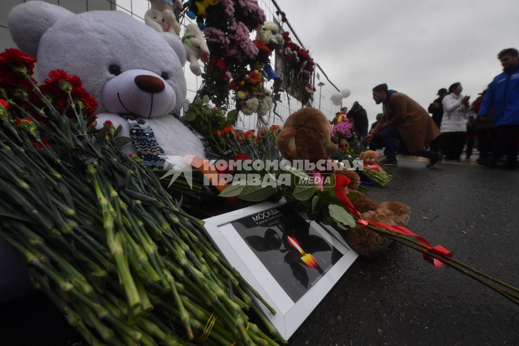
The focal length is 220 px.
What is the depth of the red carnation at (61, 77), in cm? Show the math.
Edge pixels: (44, 80), (82, 83)
Physical size ≈ 10.3 cm
Size in pixels = √((82 − 44)² + (83 − 80)²) = 38 px
Depth = focal length × physical size ÷ size in pixels = 220 × 10.3 ÷ 38 = 59.6 cm
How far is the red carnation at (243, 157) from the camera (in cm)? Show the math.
Edge pixels: (232, 158), (249, 156)
Physical size ≈ 7.4 cm
Size in pixels = √((249 − 232)² + (158 − 156)²) = 17 px
Depth = focal length × physical size ÷ size in pixels = 220 × 7.4 ÷ 17 = 95.8 cm
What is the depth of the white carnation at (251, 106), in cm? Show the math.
Edge pixels: (249, 98), (249, 115)
Physical size ≈ 17.7 cm
Size in pixels = 115 − 98 = 17 px
Depth = focal length × physical size ÷ size in pixels = 220 × 17.7 ÷ 17 = 229.1 cm
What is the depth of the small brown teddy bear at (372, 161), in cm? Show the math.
Edge pixels: (361, 153), (386, 173)
Physical size ≈ 33.3 cm
Size in pixels = √((386 − 361)² + (173 − 153)²) = 32 px
Depth = focal length × physical size ÷ size in pixels = 220 × 33.3 ÷ 32 = 228.9 cm
